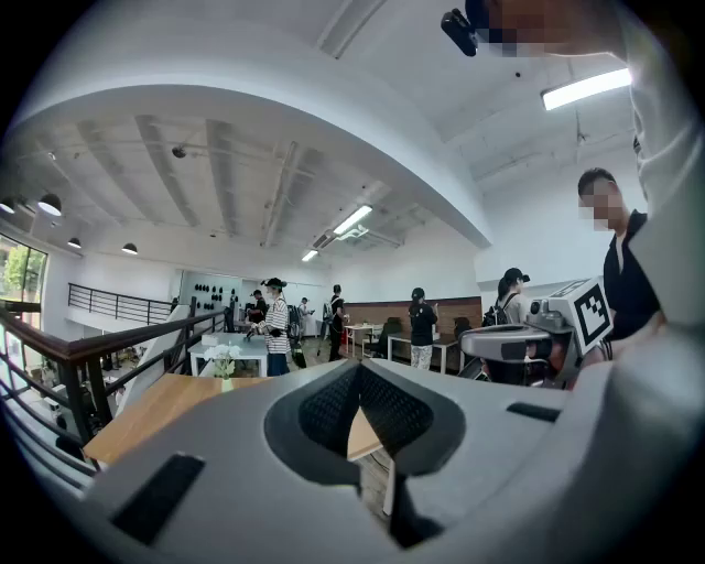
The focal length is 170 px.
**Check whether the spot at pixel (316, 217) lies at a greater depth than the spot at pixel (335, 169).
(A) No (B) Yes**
(B) Yes

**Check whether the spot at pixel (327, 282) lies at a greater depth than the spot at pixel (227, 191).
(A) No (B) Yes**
(B) Yes

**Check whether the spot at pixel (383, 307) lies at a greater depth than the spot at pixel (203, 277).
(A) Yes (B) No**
(B) No

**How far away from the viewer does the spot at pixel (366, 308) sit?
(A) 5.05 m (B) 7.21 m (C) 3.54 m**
(A) 5.05 m

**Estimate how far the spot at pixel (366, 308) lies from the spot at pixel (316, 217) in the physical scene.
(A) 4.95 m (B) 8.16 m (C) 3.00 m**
(C) 3.00 m

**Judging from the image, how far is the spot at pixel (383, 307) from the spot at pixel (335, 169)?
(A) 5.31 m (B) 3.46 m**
(B) 3.46 m

